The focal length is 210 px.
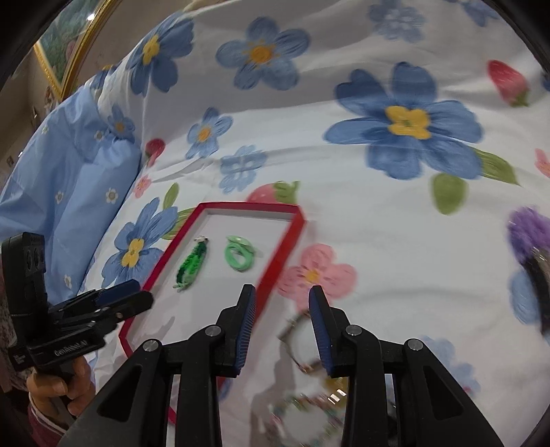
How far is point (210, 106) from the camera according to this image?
405 millimetres

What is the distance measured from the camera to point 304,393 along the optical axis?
14.8cm

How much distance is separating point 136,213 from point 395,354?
0.606m

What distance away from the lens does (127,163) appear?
54.0cm

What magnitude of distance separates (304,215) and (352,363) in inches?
8.02

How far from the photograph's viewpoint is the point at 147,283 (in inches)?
11.70

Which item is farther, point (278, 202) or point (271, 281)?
point (278, 202)

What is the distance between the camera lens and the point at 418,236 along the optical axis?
185mm

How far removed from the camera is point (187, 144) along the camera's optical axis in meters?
0.465

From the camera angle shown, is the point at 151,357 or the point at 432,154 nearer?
the point at 151,357

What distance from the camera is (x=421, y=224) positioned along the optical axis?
18.9 centimetres

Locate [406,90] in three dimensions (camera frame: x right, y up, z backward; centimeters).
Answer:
(22.9, 26.0, -26.1)

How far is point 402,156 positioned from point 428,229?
0.398ft

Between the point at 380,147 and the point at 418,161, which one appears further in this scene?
the point at 380,147

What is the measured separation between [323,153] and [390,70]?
0.219 meters

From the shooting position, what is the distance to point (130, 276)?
35.8 cm

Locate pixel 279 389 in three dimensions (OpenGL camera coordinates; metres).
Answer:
(0.001, -0.140, -0.157)

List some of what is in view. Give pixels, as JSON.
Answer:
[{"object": "bangle", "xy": [295, 340]}, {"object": "bracelet", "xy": [190, 266]}, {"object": "blue pillow", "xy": [68, 179]}]
